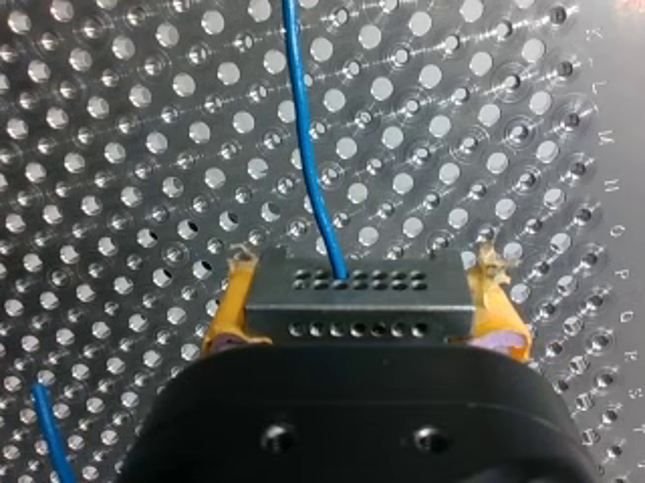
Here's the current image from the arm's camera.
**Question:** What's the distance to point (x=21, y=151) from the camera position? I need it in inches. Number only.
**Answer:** 11.0

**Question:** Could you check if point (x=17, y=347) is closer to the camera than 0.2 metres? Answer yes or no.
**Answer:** No.

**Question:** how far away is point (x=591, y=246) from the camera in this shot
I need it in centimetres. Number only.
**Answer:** 25.3

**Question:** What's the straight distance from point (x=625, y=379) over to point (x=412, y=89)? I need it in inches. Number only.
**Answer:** 6.5

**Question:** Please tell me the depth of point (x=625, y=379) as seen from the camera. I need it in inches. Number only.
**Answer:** 10.6

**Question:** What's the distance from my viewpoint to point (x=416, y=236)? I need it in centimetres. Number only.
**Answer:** 26.4

